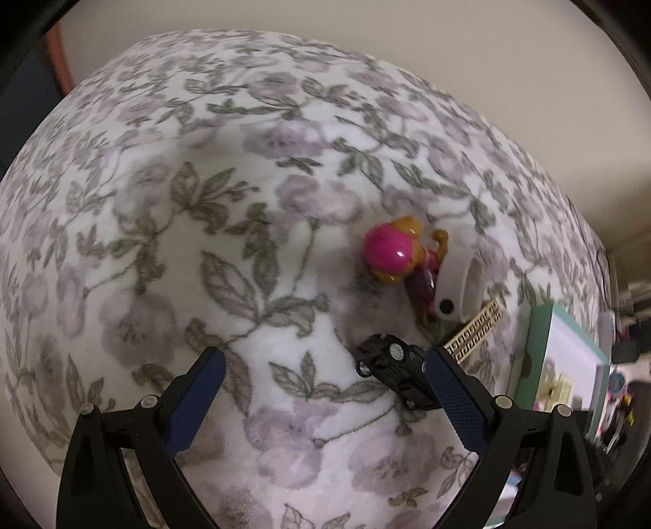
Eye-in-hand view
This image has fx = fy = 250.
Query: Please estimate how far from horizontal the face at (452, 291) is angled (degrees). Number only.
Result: 55
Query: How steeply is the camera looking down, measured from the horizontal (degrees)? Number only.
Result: 69
